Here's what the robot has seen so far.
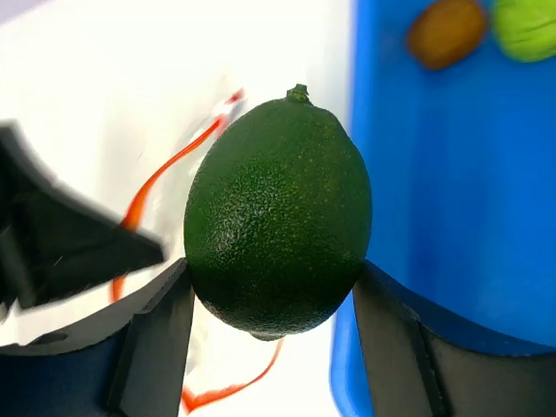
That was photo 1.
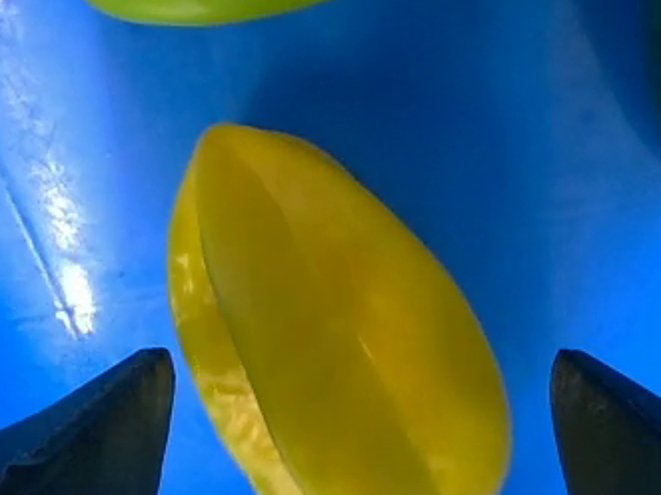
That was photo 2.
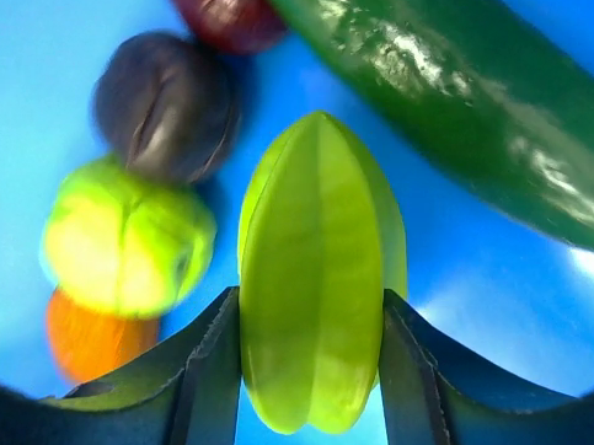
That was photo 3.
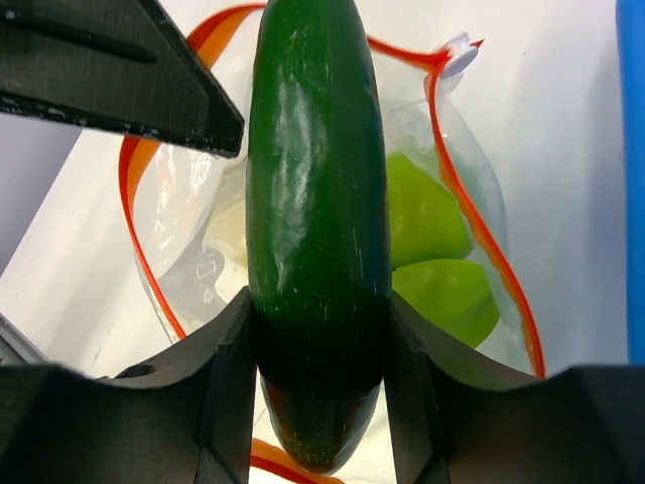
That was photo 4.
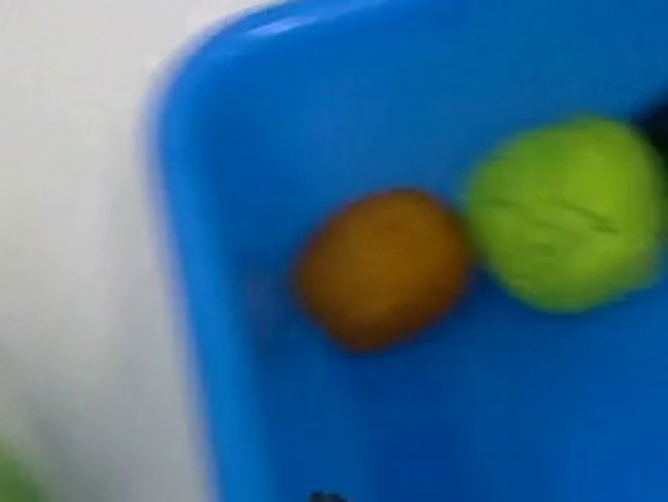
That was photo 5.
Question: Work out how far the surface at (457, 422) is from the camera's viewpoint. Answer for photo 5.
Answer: Around 15.3 inches.

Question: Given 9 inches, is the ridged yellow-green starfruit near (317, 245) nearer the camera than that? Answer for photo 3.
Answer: yes

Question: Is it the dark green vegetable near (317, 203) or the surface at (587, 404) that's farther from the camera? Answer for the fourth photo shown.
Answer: The farther one is the dark green vegetable near (317, 203).

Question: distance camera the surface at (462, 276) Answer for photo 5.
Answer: Depth: 15.0 inches.

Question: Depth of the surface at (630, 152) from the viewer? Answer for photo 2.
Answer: 6.8 inches.

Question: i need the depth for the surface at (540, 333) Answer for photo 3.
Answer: 6.9 inches or so.

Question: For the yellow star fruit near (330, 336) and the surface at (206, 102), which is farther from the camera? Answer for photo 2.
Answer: The more distant is the surface at (206, 102).

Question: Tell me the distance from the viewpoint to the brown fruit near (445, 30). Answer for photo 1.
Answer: 13.0 inches or so.

